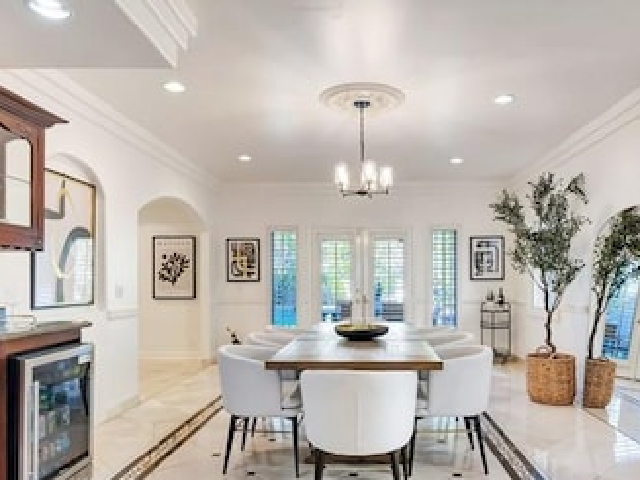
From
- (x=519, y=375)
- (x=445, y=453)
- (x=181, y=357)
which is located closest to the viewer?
(x=445, y=453)

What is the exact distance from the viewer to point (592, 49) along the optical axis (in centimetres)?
326

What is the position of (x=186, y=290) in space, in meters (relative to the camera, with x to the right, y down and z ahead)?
(-2.02, 0.85, 7.83)

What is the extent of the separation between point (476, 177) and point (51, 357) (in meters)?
6.26

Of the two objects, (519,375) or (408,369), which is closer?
(408,369)

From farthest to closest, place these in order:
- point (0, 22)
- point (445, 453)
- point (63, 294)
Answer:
point (63, 294), point (445, 453), point (0, 22)

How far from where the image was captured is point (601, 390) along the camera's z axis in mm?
4309

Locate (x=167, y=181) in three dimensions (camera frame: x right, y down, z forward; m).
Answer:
(-1.77, -0.65, 6.16)

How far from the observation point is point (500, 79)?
3776 millimetres

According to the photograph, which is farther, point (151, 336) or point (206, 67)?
point (151, 336)

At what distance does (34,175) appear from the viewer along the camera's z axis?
340 centimetres

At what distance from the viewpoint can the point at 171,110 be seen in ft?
15.6

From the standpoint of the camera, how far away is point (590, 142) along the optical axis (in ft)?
16.1

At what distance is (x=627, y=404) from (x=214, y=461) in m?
3.73

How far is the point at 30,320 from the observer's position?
3386 millimetres

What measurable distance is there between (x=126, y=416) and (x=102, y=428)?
1.21 feet

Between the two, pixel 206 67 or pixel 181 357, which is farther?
pixel 181 357

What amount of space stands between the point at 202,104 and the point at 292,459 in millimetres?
3077

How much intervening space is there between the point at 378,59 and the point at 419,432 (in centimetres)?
297

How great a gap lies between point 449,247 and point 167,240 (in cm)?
445

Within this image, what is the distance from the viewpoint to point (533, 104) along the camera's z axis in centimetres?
432

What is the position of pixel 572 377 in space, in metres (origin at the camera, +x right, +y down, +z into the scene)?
(2.56, 1.40, 4.57)

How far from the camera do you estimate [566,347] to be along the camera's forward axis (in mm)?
5277
